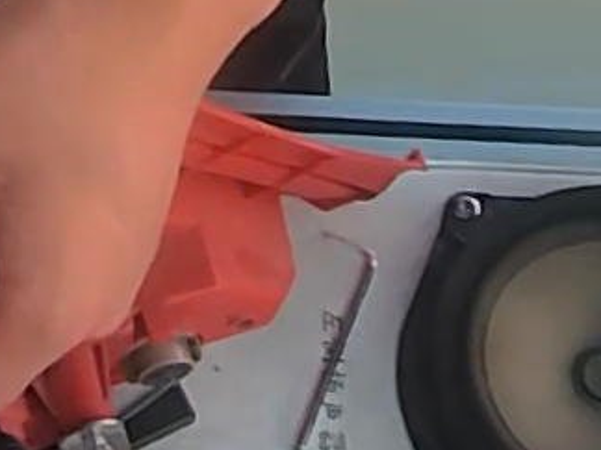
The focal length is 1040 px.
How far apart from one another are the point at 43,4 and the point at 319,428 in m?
0.260

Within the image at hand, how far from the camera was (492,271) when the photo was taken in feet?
1.496

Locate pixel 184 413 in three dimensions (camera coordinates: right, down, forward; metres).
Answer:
(-0.050, 0.082, 0.443)

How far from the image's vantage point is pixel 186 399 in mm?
445

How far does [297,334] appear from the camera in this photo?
1.529 feet

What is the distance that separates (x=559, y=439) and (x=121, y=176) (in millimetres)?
267

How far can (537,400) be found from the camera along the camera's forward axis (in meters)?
0.442

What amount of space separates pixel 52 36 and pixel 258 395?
24.9 cm

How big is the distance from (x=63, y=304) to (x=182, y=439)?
21.6cm

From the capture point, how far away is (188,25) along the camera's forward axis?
24.3cm

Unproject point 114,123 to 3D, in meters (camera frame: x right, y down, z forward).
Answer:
(-0.043, -0.023, 0.238)

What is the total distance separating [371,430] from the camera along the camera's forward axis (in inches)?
17.55

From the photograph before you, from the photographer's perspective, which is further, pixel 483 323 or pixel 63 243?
pixel 483 323

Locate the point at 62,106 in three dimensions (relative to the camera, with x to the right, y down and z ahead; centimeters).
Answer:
(-5.3, -2.6, 23.2)

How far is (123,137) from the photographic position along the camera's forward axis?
24.1 cm

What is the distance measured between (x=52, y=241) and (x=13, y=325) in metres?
0.022

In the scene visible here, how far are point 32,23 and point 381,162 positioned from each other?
26.7 centimetres

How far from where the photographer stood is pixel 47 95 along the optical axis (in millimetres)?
231

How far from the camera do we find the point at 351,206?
19.38 inches
